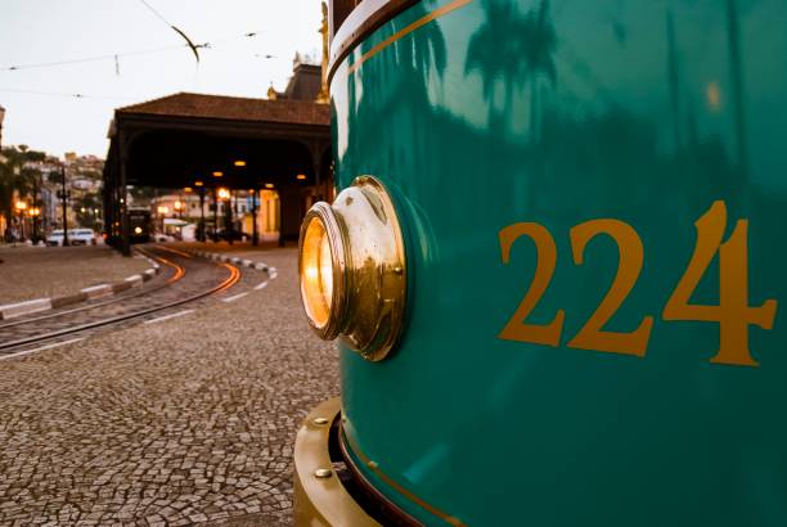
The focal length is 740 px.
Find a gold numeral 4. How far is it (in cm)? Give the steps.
Position in the image: (728, 288)
Endpoints: (711, 206), (734, 364)
Apparent size = √((734 − 711)² + (364 − 206)²) = 160 px
True size ≈ 20.9 cm
Depth = focal length × true size ÷ apparent size = 740 × 20.9 ÷ 160 = 96.7 cm
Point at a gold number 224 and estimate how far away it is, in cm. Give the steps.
Position in the image: (625, 280)
Endpoints: (504, 262), (774, 301)
Apparent size = √((774 − 504)² + (301 − 262)²) = 273 px
True size ≈ 37.2 cm
Depth = focal length × true size ÷ apparent size = 740 × 37.2 ÷ 273 = 100.8 cm
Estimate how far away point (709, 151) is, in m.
0.97
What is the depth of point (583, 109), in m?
1.09
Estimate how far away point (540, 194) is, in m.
1.14
